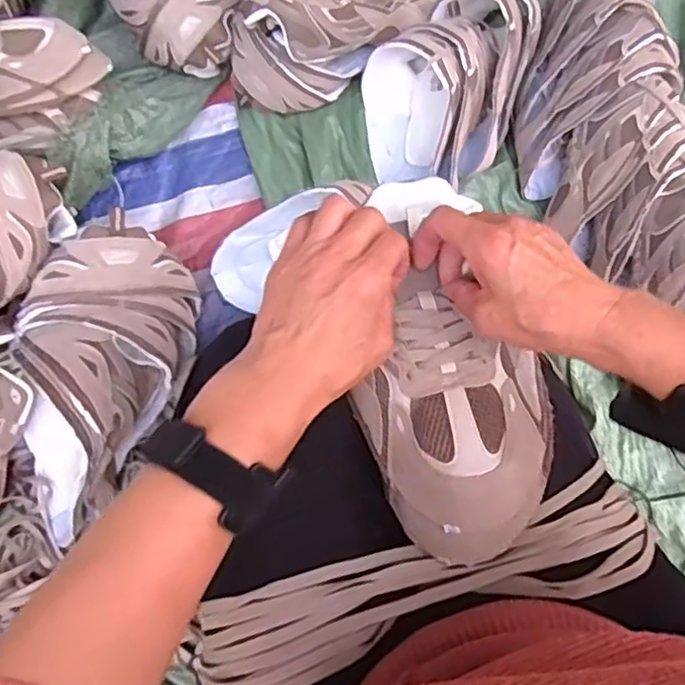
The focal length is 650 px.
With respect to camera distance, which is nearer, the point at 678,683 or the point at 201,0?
the point at 678,683

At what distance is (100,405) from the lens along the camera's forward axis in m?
0.663

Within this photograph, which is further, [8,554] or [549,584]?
[8,554]

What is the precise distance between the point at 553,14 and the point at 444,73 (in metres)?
0.225

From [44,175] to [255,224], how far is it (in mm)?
229

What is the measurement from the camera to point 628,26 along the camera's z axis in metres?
0.736

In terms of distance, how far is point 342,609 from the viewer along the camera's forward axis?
0.432 m

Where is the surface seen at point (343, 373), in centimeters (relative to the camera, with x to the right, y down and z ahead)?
(0.1, 1.6, 36.6)

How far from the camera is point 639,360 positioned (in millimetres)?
338

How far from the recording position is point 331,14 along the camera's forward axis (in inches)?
28.67

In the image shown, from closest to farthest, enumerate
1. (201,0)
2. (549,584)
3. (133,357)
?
(549,584)
(133,357)
(201,0)

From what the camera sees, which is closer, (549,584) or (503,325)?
(503,325)

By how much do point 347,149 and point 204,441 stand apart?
2.043ft

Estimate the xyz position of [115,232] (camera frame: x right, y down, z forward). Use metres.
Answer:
(-0.243, -0.121, 0.720)

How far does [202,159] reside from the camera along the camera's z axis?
898mm

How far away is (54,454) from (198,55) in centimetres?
52.3

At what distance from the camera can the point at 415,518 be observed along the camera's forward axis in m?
0.436

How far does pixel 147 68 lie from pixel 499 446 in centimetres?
76.1

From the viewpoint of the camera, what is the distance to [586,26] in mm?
765

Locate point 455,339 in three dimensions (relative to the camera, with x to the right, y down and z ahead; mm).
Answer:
(78, -3, 438)

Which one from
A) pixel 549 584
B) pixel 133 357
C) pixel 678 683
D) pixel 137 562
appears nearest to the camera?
pixel 678 683

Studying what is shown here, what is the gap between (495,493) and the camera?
0.405 meters

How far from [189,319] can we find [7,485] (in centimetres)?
29.5
